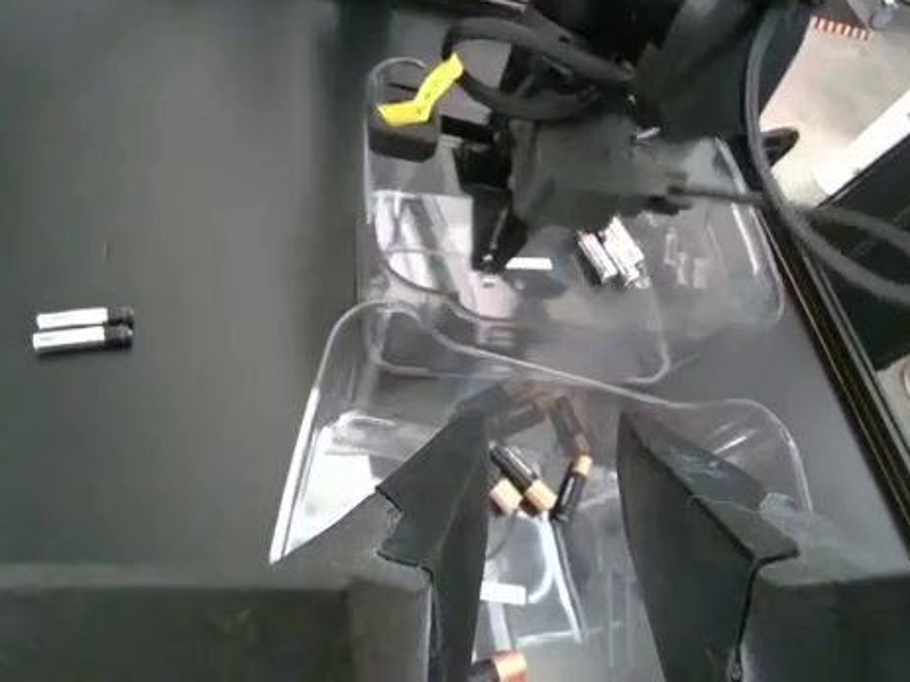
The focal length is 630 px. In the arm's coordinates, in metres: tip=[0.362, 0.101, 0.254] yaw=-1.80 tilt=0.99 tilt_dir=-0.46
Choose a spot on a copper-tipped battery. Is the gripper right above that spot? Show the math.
Copper-tipped battery: at (582, 464)
Going straight down, the gripper lands at: (339, 645)
Offset right in the picture ≈ 0.130 m
Offset up in the picture ≈ 0.103 m
Picture right, in the arm's axes = (cos(yaw), sin(yaw)) = (cos(-1.80), sin(-1.80)) = (-0.227, -0.974)
Picture up, in the arm's axes = (-sin(yaw), cos(yaw)) = (0.974, -0.227)
Move = offset right × picture right + offset up × picture up = 0.130 × (-0.227, -0.974) + 0.103 × (0.974, -0.227) = (0.071, -0.150) m
New position = tip + move = (0.362, 0.101) + (0.071, -0.150) = (0.433, -0.049) m
Distance to move = √(0.071² + (-0.150)²) = 0.166 m
Lined up (within 0.02 m)? 0.166 ≥ 0.02, so no
